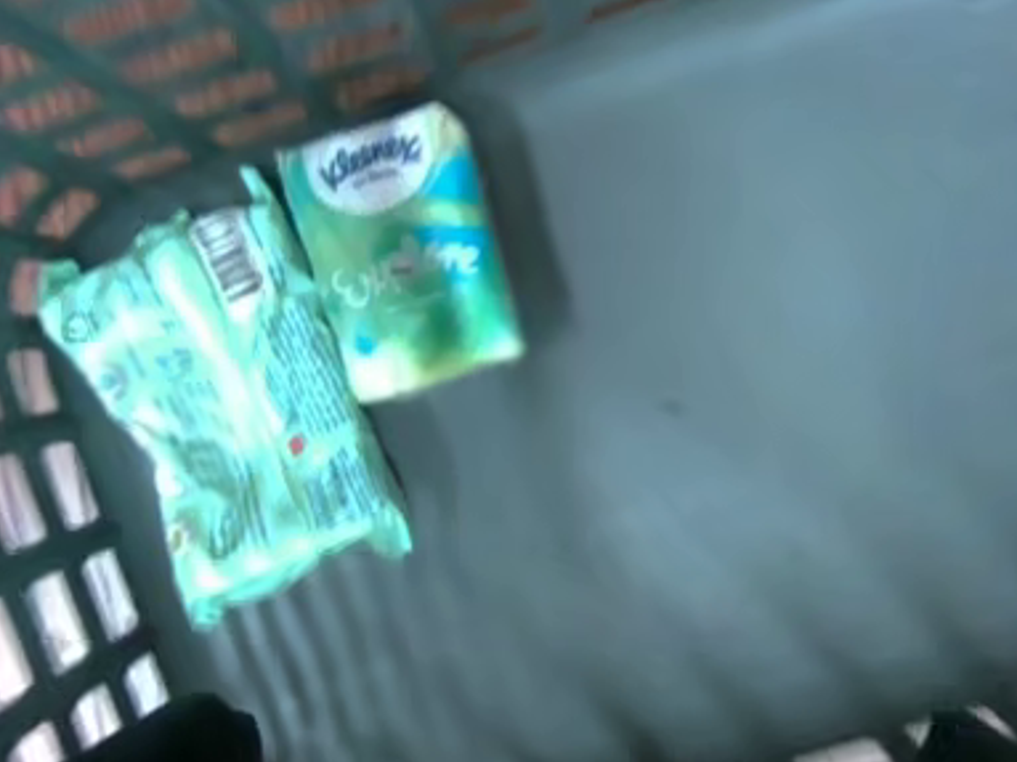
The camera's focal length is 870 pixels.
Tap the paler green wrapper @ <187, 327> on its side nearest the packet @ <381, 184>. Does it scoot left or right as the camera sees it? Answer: Left
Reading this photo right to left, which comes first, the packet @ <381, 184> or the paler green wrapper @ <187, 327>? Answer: The packet
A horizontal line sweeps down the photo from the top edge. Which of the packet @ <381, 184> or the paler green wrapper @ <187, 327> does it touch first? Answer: The packet
